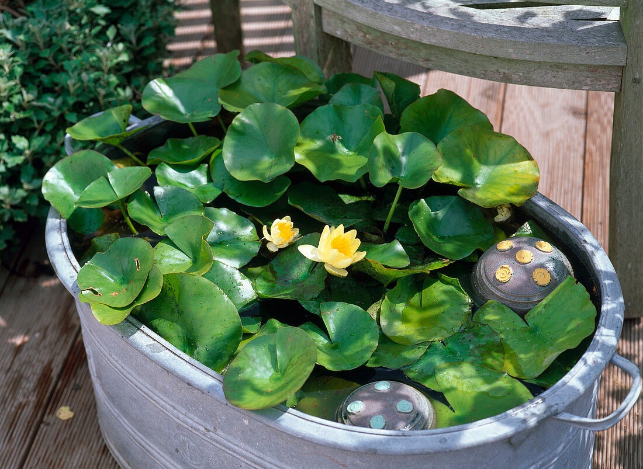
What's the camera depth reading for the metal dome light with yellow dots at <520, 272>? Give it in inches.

Approx. 45.9 inches

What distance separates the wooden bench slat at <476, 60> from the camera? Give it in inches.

Approx. 52.5 inches

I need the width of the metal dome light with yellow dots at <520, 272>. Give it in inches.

Approx. 5.0 inches

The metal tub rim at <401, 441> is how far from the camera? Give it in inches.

Approx. 38.4 inches

